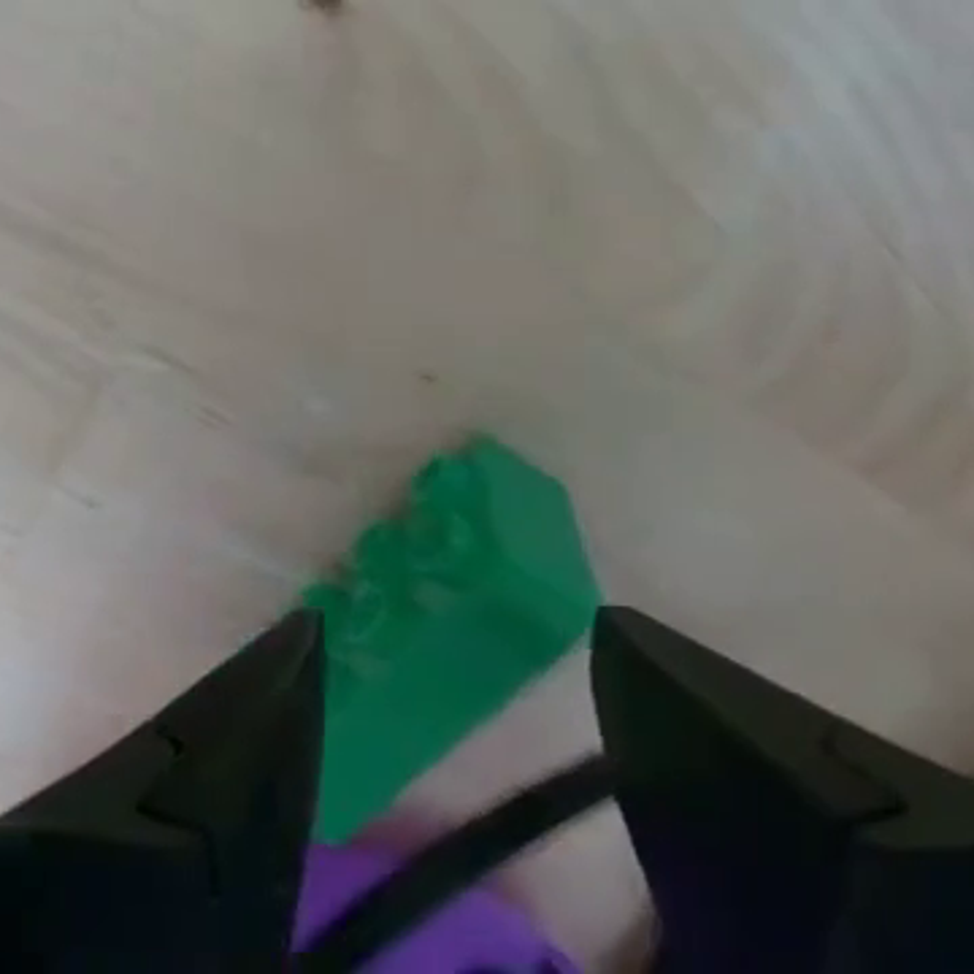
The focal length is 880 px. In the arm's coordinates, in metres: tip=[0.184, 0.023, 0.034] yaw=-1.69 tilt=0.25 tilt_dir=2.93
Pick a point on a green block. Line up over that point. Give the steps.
Green block: pixel (461, 599)
Where the gripper would land: (451, 576)
Gap right in the image: about 0.001 m
Gap up in the image: about -0.001 m
Image right, in the arm's axes = (cos(yaw), sin(yaw)) = (cos(-1.69), sin(-1.69)) = (-0.119, -0.993)
Image up, in the arm's axes = (-sin(yaw), cos(yaw)) = (0.993, -0.119)
Move = gap right * image right + gap up * image up = 0.001 * (-0.119, -0.993) + (-0.001) * (0.993, -0.119) = (-0.001, -0.001) m
Target = tip + move = (0.184, 0.023) + (-0.001, -0.001) = (0.183, 0.022) m
Distance to move = sqrt((-0.001)^2 + (-0.001)^2) = 0.001 m
Lined up already (within 0.02 m)? 0.001 < 0.02, so yes
